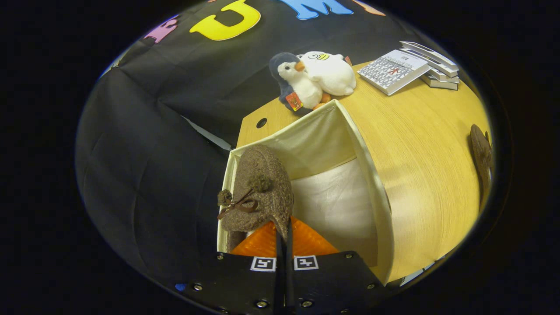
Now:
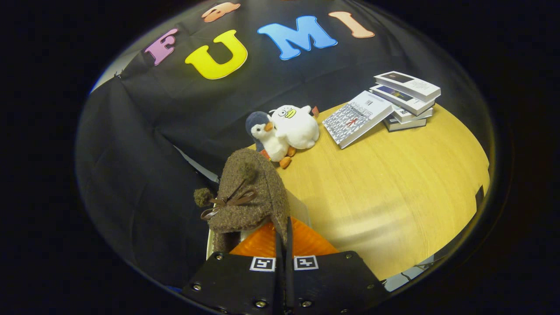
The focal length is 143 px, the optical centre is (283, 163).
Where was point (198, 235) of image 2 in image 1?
[211, 217]
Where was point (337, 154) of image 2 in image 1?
[384, 101]
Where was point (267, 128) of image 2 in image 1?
[298, 67]
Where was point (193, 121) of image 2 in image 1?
[200, 84]
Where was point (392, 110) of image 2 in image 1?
[429, 68]
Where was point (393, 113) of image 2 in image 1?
[430, 71]
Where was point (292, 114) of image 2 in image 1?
[325, 57]
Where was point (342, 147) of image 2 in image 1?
[389, 93]
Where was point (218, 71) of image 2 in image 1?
[227, 32]
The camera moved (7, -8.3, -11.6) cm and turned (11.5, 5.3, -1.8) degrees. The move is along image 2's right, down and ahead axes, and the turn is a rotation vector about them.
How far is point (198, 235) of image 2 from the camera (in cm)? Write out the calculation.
Match in image 1: (211, 217)
Lens distortion: too large to triangulate
Depth by eye ≈ 68.0 cm
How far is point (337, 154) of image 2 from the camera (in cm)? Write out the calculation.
Match in image 1: (384, 101)
Lens distortion: too large to triangulate
Depth by eye ≈ 44.6 cm
